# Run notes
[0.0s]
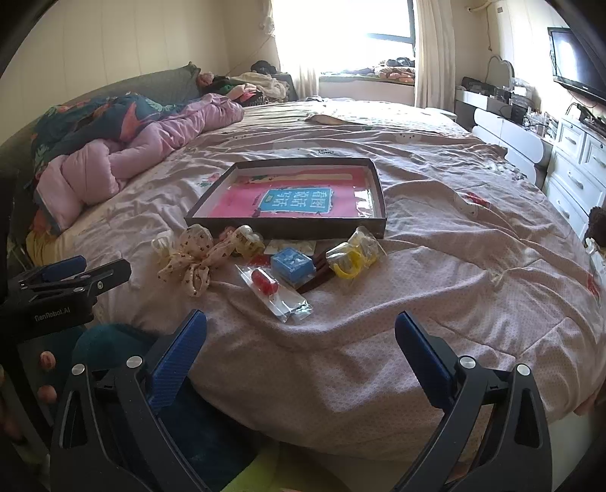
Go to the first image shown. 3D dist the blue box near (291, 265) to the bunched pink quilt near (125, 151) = 33.4 inches
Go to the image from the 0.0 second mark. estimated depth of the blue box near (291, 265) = 9.6 inches
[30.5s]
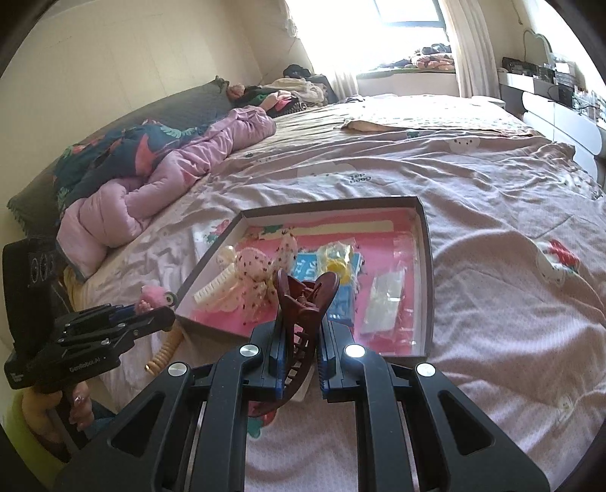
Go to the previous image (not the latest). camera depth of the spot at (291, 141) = 25.4 inches
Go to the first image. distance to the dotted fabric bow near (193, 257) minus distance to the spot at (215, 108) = -32.2 inches
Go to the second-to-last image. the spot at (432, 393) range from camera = 2.6 inches
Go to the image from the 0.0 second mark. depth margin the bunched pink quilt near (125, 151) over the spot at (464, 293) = 16.9 inches
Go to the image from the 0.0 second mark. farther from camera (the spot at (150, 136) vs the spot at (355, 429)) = the spot at (150, 136)
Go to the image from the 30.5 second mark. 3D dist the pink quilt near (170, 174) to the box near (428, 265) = 34.2 inches
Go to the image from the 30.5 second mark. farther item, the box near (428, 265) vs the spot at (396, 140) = the spot at (396, 140)
